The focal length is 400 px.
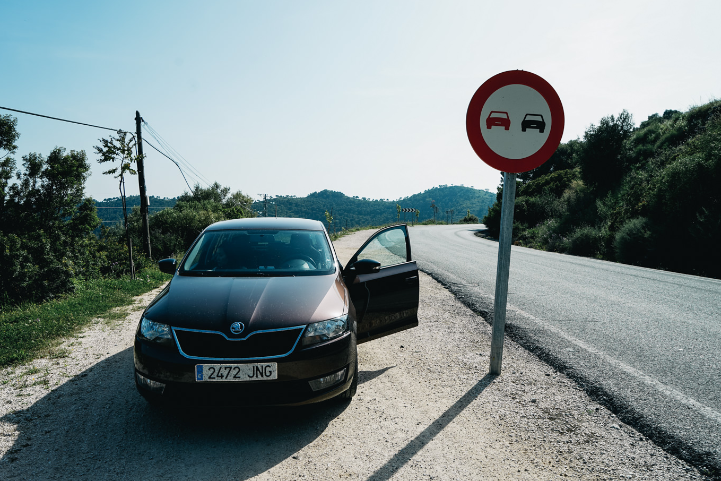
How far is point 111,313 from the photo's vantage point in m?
6.76

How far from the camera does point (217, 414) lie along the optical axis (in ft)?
8.63

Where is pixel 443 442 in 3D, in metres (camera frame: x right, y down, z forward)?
(0.57, 1.40, 2.74)

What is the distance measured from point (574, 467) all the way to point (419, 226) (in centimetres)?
5908

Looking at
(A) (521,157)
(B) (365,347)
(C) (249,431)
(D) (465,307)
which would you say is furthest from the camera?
(D) (465,307)

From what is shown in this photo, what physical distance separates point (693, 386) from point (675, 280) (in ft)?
23.4

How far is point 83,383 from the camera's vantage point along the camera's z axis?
3.81 meters

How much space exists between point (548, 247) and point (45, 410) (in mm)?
22285

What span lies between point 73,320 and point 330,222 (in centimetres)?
6628

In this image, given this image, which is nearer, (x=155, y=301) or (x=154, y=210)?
(x=155, y=301)

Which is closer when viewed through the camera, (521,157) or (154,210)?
(521,157)

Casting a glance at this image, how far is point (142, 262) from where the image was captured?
52.9 feet

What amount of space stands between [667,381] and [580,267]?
29.2ft

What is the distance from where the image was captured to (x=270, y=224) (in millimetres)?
4564

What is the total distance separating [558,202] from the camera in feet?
96.8

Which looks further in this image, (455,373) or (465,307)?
(465,307)

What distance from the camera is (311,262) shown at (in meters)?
3.96

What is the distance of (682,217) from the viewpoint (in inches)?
533

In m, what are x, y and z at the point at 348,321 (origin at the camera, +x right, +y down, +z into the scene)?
(-0.09, 0.63, 3.07)

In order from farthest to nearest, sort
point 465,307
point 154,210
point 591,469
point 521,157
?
1. point 154,210
2. point 465,307
3. point 521,157
4. point 591,469

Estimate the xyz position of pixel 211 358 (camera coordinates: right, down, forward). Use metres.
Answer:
(-0.99, 0.78, 2.62)

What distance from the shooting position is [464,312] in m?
6.24

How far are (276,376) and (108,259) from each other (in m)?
19.7
